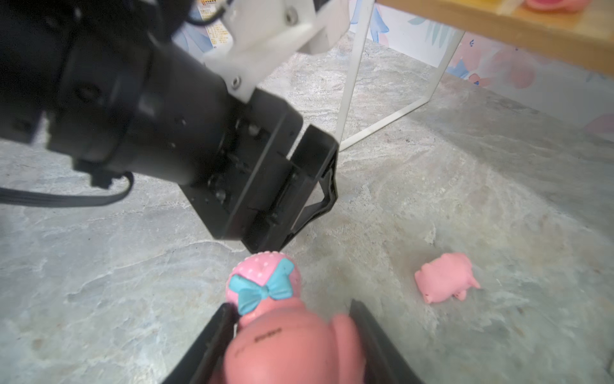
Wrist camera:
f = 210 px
shallower of the blue bow seen at (276, 290) and the small pig seen at (444, 277) = The blue bow
the small pig seen at (444, 277) real-world length = 4.2 centimetres
